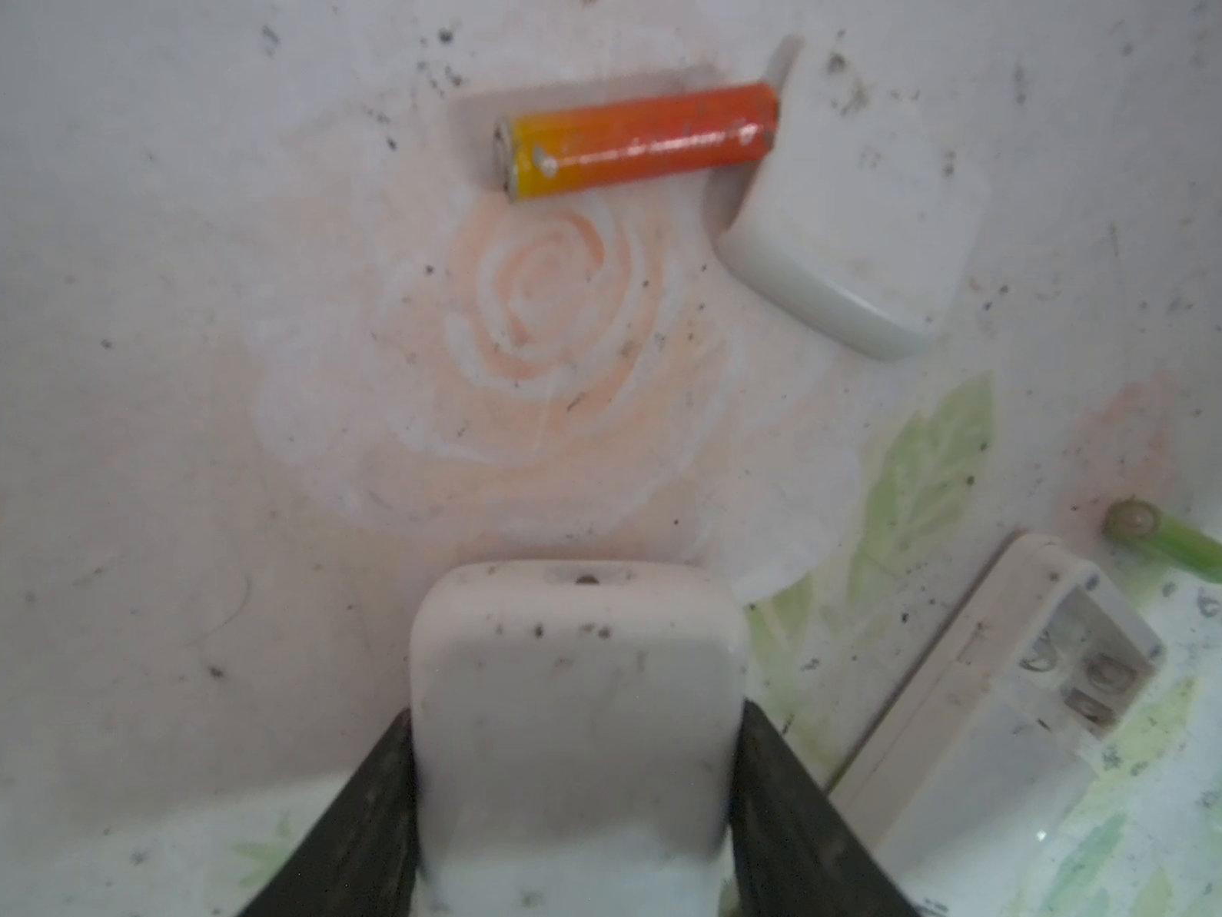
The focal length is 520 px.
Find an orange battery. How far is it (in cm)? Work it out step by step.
Pixel: (599, 145)
Edge pixels: (498, 161), (779, 113)
Size in the image = sqrt((779 - 498)^2 + (161 - 113)^2) = 285 px
Physical size ≈ 4.3 cm
Distance from the camera = focal length * physical size / size in the image = 520 * 4.3 / 285 = 7.8 cm
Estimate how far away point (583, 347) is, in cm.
8.9
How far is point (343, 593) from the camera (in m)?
0.088
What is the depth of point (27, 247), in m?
0.067
